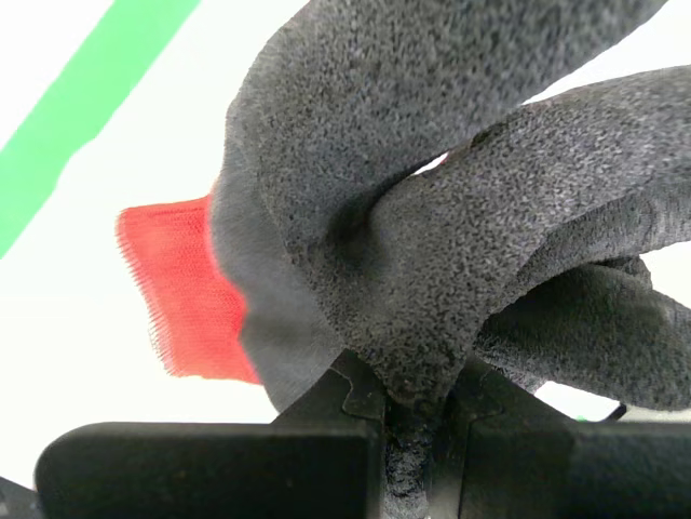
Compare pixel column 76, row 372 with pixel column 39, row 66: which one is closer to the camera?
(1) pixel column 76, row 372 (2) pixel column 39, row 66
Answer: 2
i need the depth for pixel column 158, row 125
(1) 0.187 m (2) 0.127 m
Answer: 1
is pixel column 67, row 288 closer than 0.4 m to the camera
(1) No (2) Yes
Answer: 2
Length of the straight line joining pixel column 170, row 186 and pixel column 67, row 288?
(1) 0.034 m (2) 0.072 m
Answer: 2
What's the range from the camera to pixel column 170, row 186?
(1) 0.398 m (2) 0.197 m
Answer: 2
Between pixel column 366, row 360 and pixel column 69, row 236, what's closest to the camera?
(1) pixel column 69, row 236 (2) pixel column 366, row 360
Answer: 2
